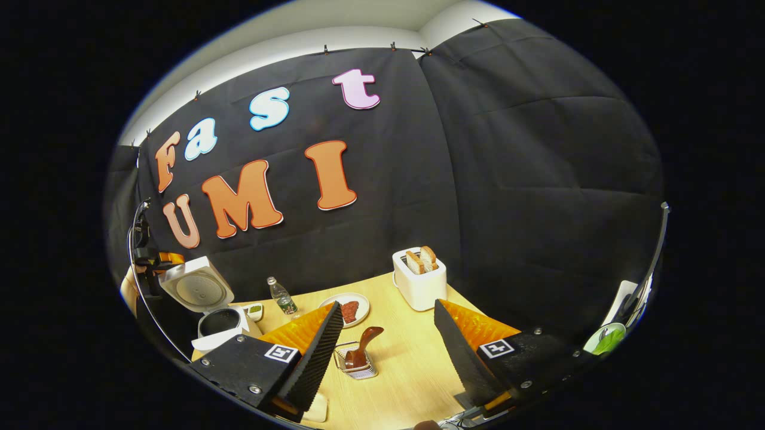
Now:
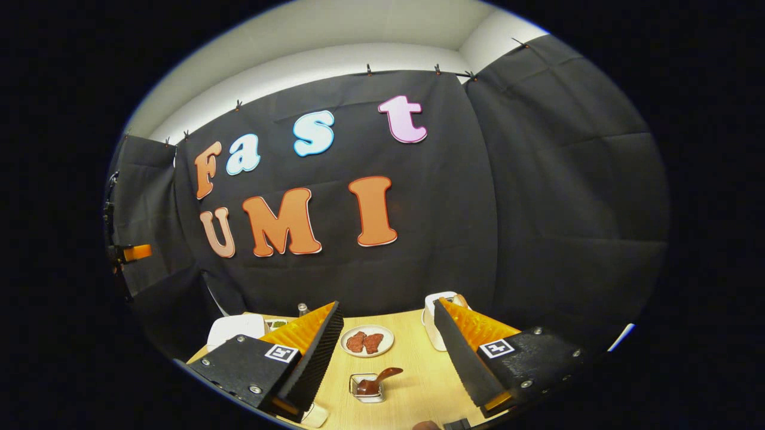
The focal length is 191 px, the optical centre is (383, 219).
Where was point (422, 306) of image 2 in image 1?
[391, 266]
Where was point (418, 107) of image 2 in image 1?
[372, 78]
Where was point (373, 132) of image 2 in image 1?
[328, 102]
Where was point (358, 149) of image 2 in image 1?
[313, 118]
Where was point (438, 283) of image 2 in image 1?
[404, 240]
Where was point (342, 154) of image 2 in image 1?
[297, 124]
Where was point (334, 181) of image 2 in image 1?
[290, 150]
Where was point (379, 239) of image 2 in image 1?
[339, 202]
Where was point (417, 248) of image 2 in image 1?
[377, 208]
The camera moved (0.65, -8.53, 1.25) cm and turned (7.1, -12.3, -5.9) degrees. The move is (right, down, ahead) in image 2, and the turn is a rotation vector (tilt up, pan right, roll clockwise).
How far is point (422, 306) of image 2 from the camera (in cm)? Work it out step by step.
In image 1: (391, 266)
Lens distortion: too large to triangulate
Depth: about 84.9 cm
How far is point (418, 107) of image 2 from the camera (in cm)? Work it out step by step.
In image 1: (372, 78)
Lens distortion: too large to triangulate
Depth: about 72.9 cm
